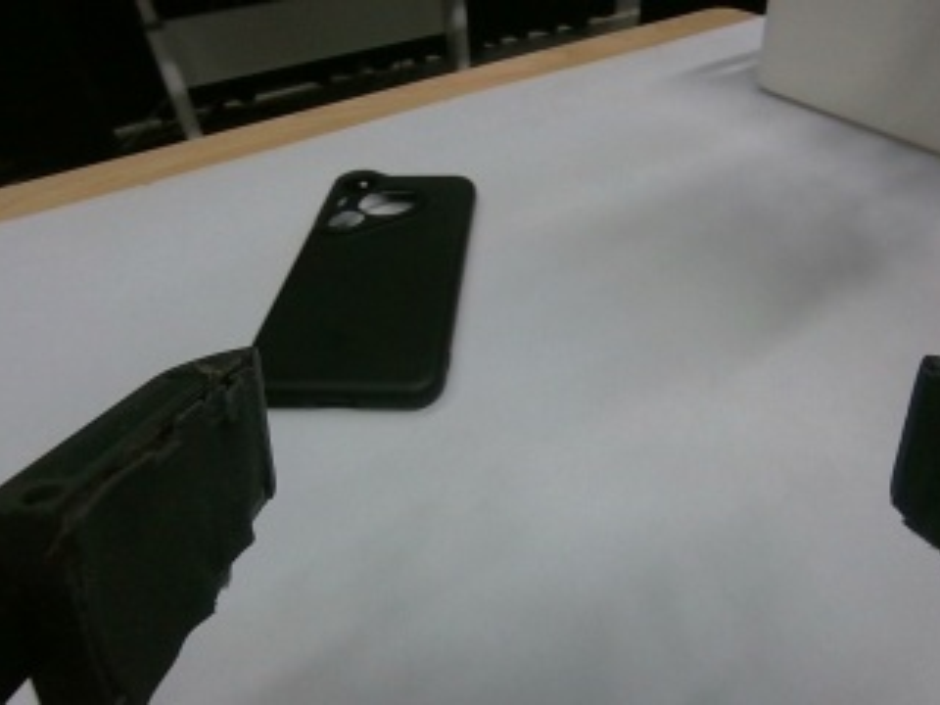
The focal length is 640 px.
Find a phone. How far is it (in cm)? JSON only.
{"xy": [356, 333], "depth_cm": 25.0}
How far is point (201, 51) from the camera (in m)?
1.492
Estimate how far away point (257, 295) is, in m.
0.288
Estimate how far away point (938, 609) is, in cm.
17.7
